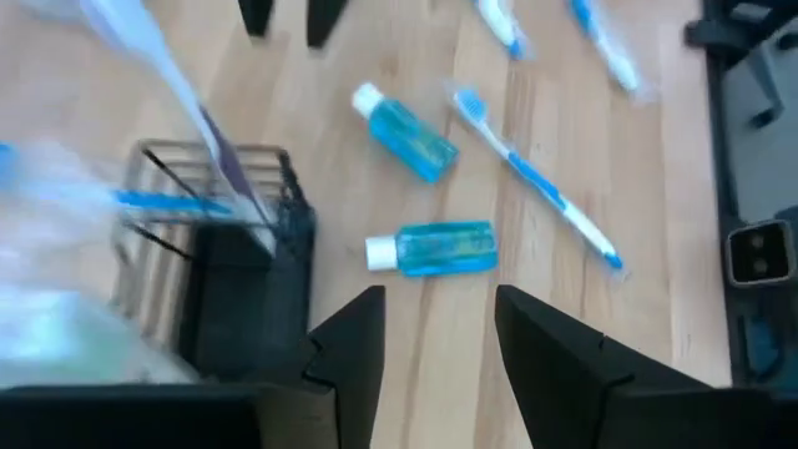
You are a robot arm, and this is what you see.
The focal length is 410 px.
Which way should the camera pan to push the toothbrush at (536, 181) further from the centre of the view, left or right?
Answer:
Left
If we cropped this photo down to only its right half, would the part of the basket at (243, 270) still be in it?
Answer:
No
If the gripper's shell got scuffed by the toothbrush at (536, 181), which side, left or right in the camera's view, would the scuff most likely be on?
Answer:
Right
